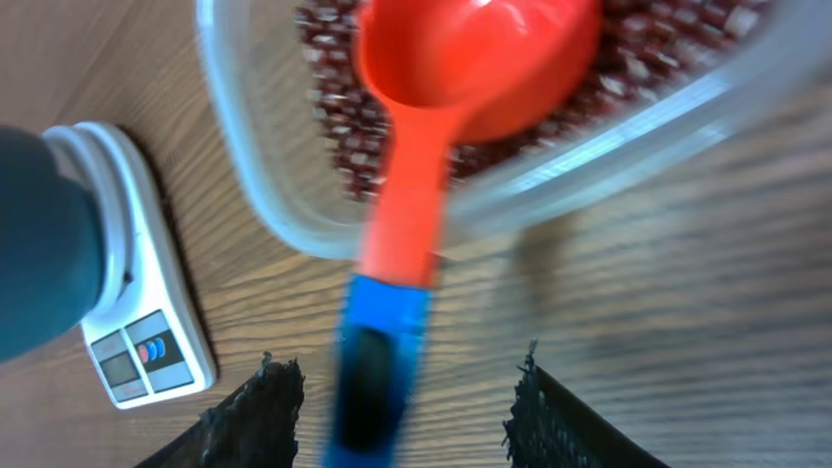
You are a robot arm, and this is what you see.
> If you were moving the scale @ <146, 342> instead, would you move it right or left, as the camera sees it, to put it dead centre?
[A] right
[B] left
A
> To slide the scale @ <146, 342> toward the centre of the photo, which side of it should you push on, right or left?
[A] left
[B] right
A
